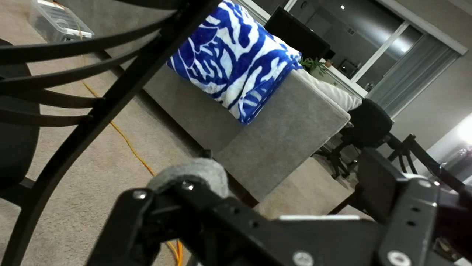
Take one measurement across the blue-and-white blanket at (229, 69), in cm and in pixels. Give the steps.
Physical span ≈ 39.8 cm
Endpoints: (209, 95), (263, 28)
Span in pixels = √((263 - 209)² + (95 - 28)²) = 86 px
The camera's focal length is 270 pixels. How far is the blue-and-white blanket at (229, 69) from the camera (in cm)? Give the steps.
Distance from the camera = focal length × physical span / span in pixels = 270 × 39.8 / 86 = 125.0 cm
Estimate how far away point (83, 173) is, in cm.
110.6
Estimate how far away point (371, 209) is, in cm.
158.4
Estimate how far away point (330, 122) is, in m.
1.178
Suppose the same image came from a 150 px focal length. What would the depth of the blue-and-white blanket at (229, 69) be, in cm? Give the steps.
Distance from the camera = focal length × physical span / span in pixels = 150 × 39.8 / 86 = 69.4 cm
